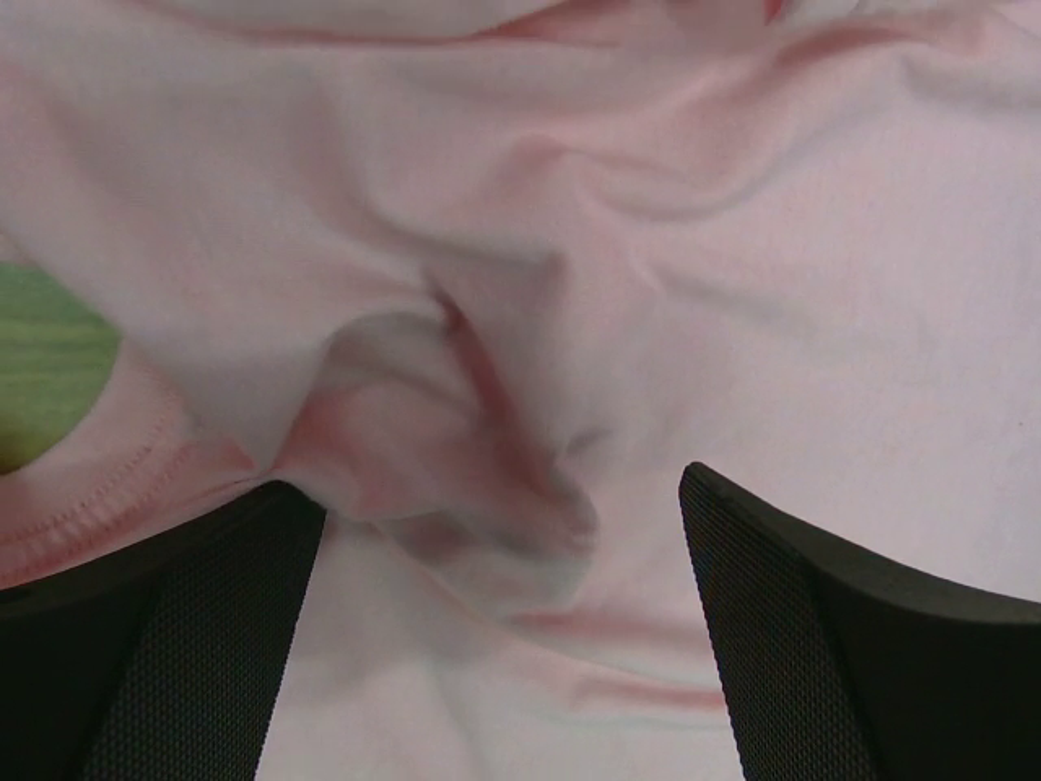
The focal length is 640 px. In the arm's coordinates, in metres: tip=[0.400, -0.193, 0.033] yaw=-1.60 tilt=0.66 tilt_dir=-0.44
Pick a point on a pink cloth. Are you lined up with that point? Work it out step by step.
Pink cloth: at (461, 267)
Where the gripper would land if lowered straight down: (490, 468)
Error right in the image ≈ -0.006 m
Error up in the image ≈ 0.049 m
Image right, in the arm's axes = (cos(yaw), sin(yaw)) = (cos(-1.60), sin(-1.60)) = (-0.029, -1.000)
Image up, in the arm's axes = (-sin(yaw), cos(yaw)) = (1.000, -0.029)
Move = error right × image right + error up × image up = -0.006 × (-0.029, -1.000) + 0.049 × (1.000, -0.029) = (0.049, 0.005) m
Target = tip + move = (0.400, -0.193) + (0.049, 0.005) = (0.449, -0.188) m
Length of the move = √(0.049² + 0.005²) = 0.049 m
Lined up (within 0.02 m)? 0.049 ≥ 0.02, so no
